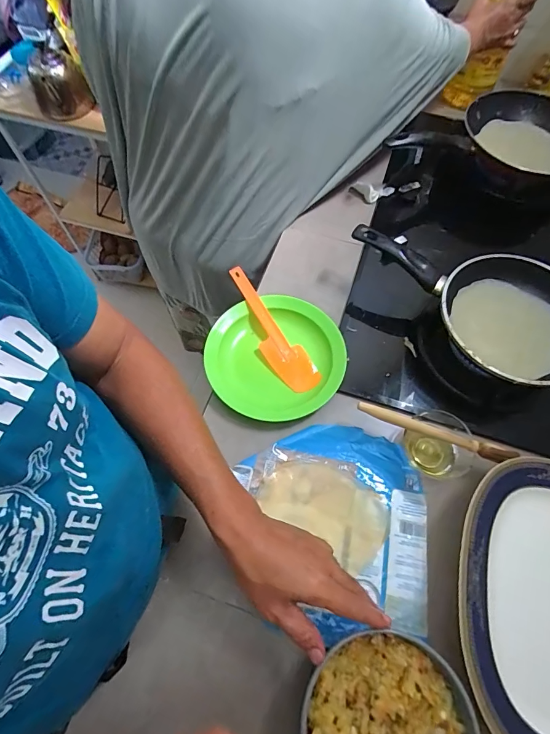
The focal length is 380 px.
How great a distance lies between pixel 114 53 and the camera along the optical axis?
55.1 centimetres

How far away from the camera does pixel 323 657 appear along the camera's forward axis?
0.355m

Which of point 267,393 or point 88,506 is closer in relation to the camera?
point 88,506

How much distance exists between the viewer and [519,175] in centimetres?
67.5

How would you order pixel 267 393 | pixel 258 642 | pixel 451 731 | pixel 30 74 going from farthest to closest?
1. pixel 30 74
2. pixel 267 393
3. pixel 258 642
4. pixel 451 731

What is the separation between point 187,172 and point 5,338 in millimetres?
511

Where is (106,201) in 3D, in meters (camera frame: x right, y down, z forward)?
(-0.566, -0.558, 1.268)

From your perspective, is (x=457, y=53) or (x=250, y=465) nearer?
(x=250, y=465)

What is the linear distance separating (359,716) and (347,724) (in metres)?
0.014

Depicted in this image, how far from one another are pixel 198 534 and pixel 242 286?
0.361 m

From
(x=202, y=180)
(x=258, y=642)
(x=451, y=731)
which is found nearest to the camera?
(x=451, y=731)

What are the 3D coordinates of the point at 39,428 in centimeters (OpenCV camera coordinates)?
(-14.9, 3.9, 23.8)

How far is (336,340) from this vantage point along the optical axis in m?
0.569

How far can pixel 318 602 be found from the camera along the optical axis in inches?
13.63

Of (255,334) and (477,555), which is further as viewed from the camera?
(255,334)

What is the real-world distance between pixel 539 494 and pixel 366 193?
585 millimetres

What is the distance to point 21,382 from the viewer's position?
0.230m

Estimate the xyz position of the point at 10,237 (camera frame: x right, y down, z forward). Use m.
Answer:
(-0.182, -0.089, 0.260)

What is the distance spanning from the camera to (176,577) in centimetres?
45.1

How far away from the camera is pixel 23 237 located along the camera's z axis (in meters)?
0.274

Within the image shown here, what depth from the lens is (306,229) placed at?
0.712 meters

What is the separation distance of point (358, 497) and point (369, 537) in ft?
0.159

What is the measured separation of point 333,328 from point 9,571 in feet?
1.530
